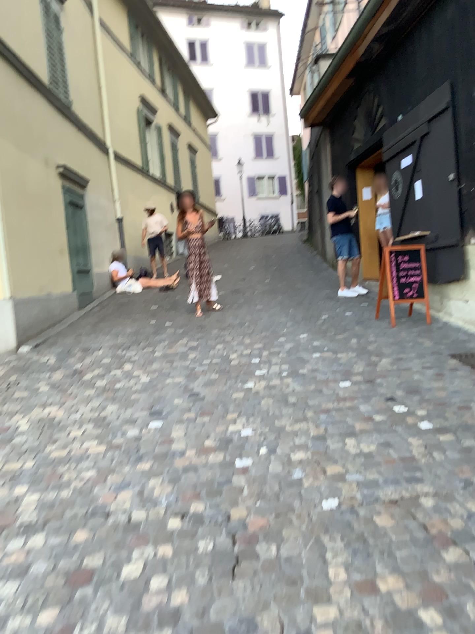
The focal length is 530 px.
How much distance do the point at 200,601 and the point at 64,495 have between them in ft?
3.85

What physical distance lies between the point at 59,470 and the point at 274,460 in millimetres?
1276

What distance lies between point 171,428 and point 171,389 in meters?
0.86

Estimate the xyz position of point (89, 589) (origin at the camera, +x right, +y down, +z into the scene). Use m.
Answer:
(-0.58, 1.10, 2.07)

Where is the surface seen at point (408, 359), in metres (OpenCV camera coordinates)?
(1.58, 0.45, 4.84)

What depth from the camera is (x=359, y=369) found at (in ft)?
15.3

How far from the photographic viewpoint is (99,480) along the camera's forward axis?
9.72ft

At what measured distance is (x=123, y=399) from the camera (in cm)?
429

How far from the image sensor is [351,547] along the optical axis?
2221 mm

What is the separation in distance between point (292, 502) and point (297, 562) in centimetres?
46

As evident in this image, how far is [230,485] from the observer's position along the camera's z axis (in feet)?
9.22

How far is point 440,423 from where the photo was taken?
3.41 meters

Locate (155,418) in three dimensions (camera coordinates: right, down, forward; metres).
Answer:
(-0.59, 0.79, 3.82)

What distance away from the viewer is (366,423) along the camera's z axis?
3498 millimetres

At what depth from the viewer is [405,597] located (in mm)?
1912

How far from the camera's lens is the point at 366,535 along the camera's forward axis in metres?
2.30

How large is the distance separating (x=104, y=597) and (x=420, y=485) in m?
1.60
